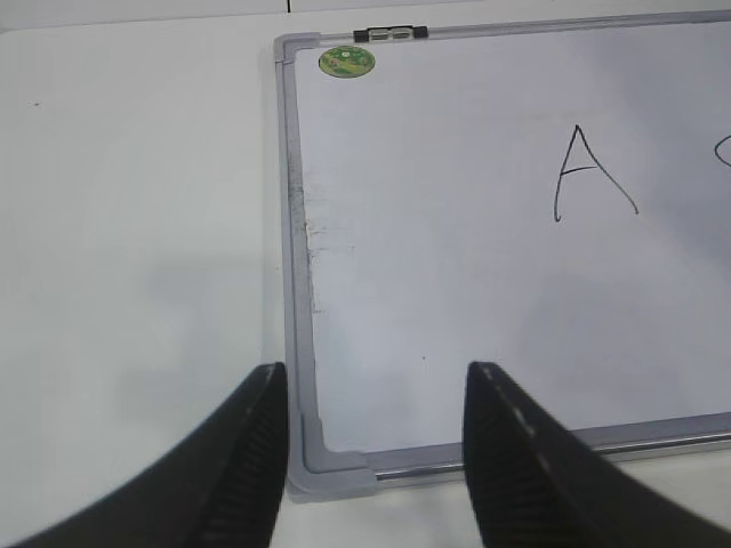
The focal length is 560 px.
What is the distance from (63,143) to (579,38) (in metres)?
0.478

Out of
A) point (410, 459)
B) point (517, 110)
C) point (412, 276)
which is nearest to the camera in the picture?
point (410, 459)

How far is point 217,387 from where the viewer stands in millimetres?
335

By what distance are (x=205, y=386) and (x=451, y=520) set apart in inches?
6.20

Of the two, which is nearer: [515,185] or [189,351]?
[189,351]

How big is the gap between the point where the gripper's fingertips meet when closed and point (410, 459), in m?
0.201

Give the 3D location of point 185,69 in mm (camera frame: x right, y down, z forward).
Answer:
(-168, -174, 527)

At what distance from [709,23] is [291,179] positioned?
45.5cm

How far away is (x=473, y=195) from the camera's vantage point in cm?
42.4

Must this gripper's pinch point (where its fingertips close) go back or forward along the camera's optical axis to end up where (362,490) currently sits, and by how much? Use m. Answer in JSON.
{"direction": "forward", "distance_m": 0.176}

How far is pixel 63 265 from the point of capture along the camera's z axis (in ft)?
1.282

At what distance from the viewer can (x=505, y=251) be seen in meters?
0.391

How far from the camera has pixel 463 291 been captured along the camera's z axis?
1.218 feet

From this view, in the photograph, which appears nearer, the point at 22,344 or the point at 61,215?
the point at 22,344

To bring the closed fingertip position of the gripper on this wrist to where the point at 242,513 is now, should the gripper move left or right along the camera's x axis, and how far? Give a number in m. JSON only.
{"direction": "left", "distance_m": 0.021}

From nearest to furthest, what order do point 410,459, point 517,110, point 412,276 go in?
point 410,459
point 412,276
point 517,110

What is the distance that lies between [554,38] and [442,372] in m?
0.377

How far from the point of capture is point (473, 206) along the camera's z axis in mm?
418

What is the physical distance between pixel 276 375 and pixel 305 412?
223 mm

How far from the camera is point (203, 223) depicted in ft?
1.353

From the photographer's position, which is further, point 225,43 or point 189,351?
point 225,43

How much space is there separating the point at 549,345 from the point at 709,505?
113 millimetres

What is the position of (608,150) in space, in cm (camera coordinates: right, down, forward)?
(19.5, -8.5, 45.4)

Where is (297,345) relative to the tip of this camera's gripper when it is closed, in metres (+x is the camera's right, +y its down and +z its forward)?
(-0.045, 0.020, 0.228)

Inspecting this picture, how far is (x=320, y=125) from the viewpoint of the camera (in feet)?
1.556

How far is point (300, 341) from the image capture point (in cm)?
34.9

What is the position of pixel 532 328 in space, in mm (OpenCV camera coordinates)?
(105, 46, 354)
